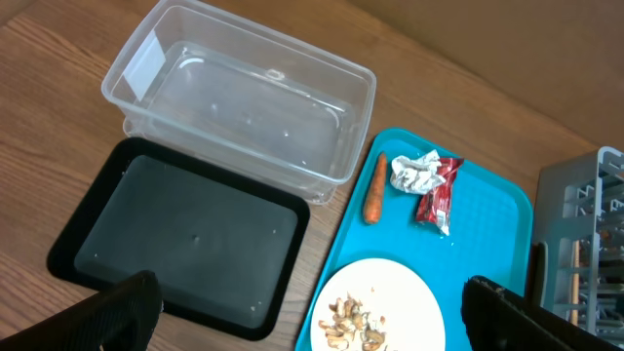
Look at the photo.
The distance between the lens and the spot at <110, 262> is 0.392 m.
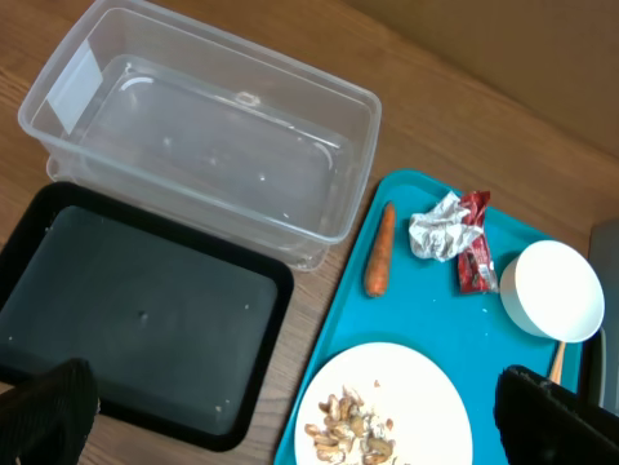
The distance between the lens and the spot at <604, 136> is 0.642 m.
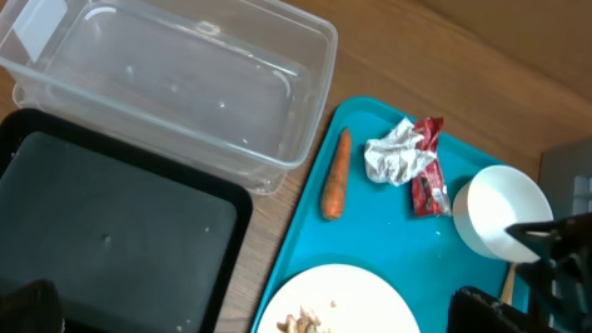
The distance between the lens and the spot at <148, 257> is 0.414 m.
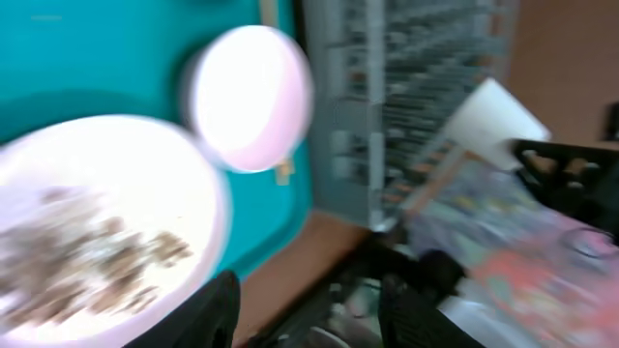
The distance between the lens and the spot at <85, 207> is 0.219 m.
